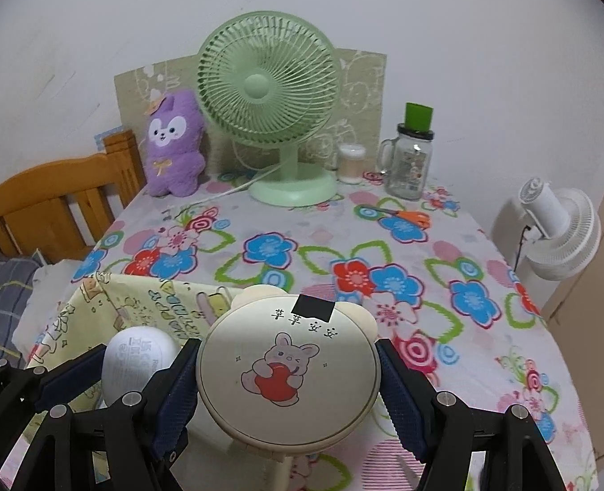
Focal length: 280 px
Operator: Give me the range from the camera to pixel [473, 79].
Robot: The camera sees pixel [473, 79] at a depth of 47.0 centimetres.
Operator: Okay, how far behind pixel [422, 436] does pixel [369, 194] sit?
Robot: The difference in camera distance, pixel [369, 194] minus pixel [422, 436], is 46.2 centimetres.
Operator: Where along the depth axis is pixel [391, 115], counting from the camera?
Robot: In camera coordinates, pixel [391, 115] has a depth of 54.3 centimetres.
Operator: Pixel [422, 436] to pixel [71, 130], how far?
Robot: The distance separating pixel [422, 436] and pixel [71, 130] is roughly 83.7 centimetres.
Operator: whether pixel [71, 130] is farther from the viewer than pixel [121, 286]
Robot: yes
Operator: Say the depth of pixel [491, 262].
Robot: From where the picture was taken, pixel [491, 262] is about 36.7 centimetres away.
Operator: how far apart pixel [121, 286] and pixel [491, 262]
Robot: Straight-line distance, pixel [121, 286] to pixel [491, 262]: 49.0 centimetres.
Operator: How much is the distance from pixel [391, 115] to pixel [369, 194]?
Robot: The segment joining pixel [391, 115] and pixel [369, 194] has a length of 20.4 centimetres.
